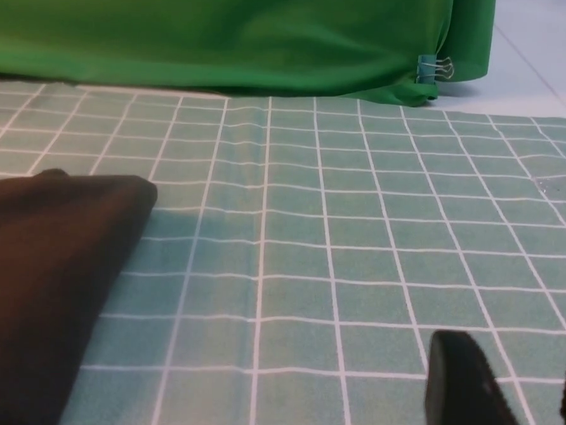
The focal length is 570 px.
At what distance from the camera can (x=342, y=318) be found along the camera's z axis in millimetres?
362

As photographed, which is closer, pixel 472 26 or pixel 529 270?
pixel 529 270

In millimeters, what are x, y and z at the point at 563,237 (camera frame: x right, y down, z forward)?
(231, 21, 464)

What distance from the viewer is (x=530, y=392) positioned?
328mm

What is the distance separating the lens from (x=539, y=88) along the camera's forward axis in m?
0.746

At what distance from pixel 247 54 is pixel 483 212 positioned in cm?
31.9

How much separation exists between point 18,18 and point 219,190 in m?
0.341

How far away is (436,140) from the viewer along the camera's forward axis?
23.42 inches

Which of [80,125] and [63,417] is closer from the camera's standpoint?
[63,417]

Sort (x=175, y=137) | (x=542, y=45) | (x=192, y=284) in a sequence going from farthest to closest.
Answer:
(x=542, y=45) > (x=175, y=137) > (x=192, y=284)

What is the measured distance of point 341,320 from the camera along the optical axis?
361 millimetres

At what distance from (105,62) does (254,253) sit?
1.145 feet

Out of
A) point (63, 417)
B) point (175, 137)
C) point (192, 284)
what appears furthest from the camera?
point (175, 137)

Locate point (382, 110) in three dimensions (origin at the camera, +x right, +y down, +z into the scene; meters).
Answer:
(0.114, -0.116, 0.651)

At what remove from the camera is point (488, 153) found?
580 millimetres

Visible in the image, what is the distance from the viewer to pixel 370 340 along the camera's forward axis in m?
0.349

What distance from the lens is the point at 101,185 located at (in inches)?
16.36

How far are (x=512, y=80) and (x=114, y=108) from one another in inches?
20.27

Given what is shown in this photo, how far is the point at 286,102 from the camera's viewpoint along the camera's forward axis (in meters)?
0.649

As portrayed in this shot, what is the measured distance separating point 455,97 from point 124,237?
47.3 cm

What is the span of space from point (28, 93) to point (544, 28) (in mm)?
845

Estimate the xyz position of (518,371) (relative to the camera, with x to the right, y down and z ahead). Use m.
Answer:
(0.142, 0.096, 0.340)

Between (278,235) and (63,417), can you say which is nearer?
(63,417)
